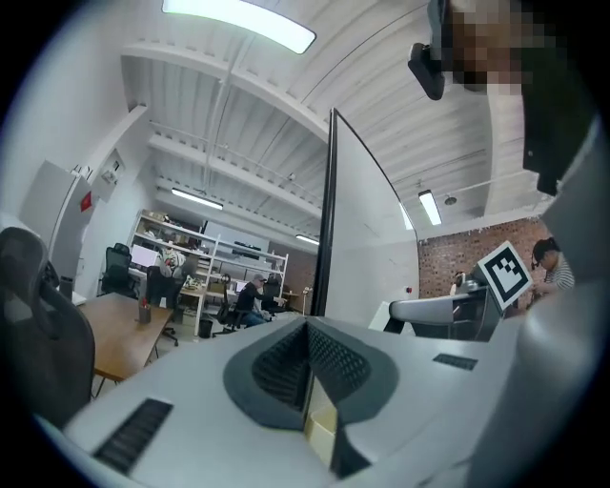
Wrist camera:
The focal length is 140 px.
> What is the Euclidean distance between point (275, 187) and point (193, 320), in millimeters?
Approx. 3134 mm
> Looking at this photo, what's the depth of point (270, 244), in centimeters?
Approx. 484.1 cm
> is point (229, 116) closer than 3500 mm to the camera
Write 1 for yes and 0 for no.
1
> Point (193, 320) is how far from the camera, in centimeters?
Approx. 214.1 cm
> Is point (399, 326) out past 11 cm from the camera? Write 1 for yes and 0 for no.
1
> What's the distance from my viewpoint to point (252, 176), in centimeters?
Approx. 252.9 cm
